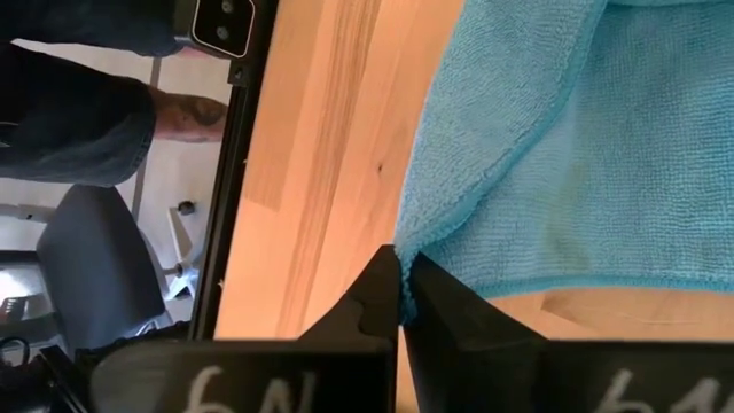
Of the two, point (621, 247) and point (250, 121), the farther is point (250, 121).
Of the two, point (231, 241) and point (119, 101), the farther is point (119, 101).
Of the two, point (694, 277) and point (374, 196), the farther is point (374, 196).
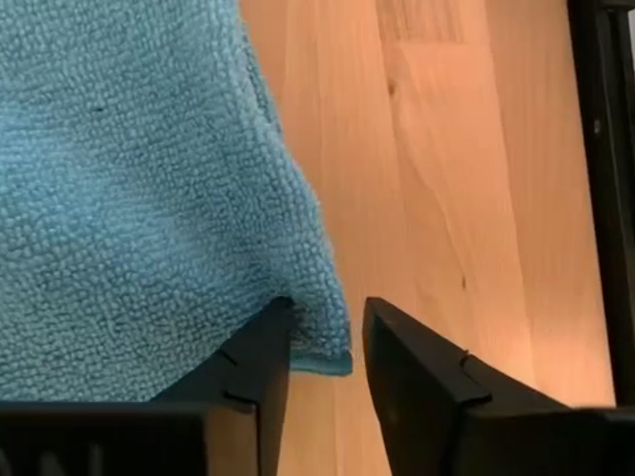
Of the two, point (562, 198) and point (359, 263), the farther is point (562, 198).
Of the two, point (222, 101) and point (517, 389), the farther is point (222, 101).
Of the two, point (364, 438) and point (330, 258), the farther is point (364, 438).
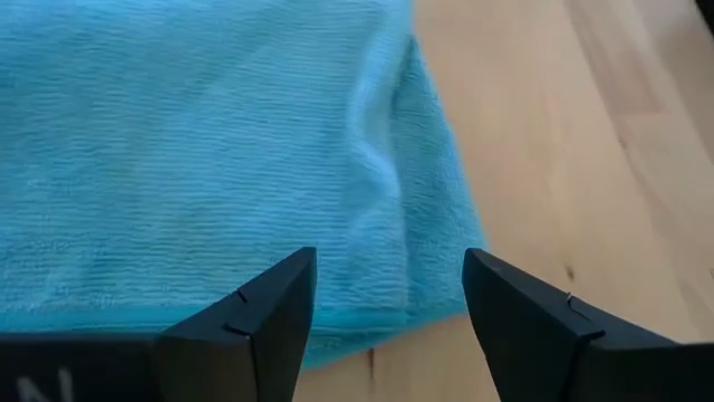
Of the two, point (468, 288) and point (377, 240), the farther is point (377, 240).
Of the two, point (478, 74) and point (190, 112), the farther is point (478, 74).
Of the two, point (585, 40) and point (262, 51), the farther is point (585, 40).
